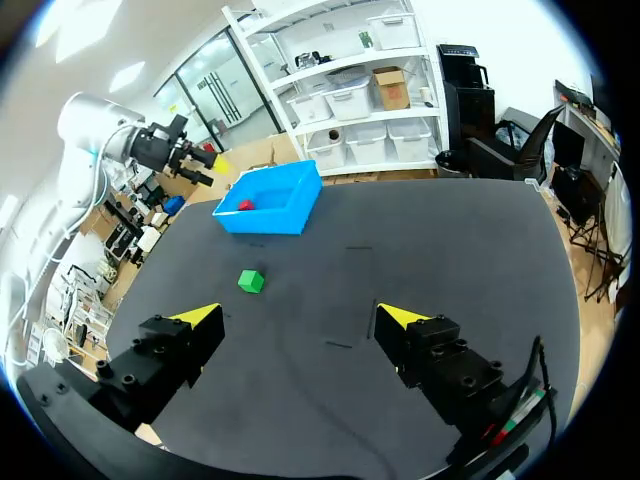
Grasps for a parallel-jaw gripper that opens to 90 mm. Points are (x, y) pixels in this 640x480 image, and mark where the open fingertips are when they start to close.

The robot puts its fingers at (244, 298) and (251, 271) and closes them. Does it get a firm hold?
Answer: Yes

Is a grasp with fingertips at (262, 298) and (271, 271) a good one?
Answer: No

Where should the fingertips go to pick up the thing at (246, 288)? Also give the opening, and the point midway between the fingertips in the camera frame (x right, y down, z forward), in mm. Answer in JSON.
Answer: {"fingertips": [[246, 303], [261, 266]], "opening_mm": 78, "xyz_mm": [-97, 91, 365]}

